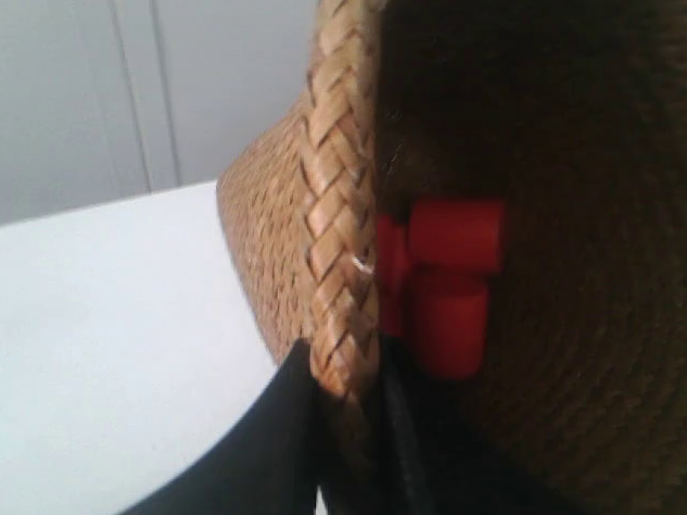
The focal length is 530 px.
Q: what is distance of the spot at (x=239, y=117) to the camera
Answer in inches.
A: 29.0 inches.
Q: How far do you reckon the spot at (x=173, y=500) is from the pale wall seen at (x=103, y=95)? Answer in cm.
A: 64.1 centimeters.
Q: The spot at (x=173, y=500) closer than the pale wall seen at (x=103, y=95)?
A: Yes.
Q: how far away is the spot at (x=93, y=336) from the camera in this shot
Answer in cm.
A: 51.9 centimeters.
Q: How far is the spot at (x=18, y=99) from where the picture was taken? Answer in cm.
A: 56.4 centimeters.
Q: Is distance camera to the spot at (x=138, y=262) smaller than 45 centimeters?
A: No.
